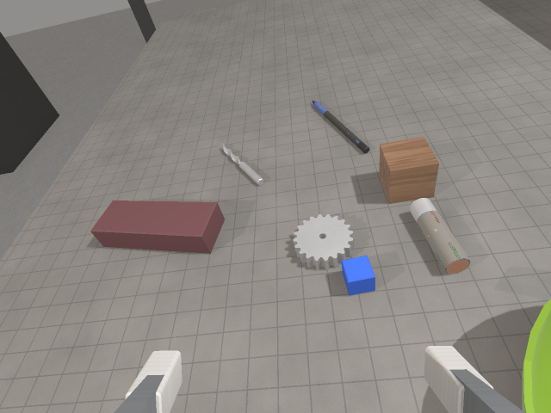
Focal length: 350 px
Determine the distance from the block at (x=408, y=169) to the gear at (x=324, y=242). Give it in inches.
3.7 in
Determine the distance from pixel (x=292, y=308) to the battery at (x=439, y=237). Give it in inches.
4.9 in
Determine the distance from the pen at (x=342, y=127) to the cube at (x=358, y=275). Give it in inches.
8.3 in
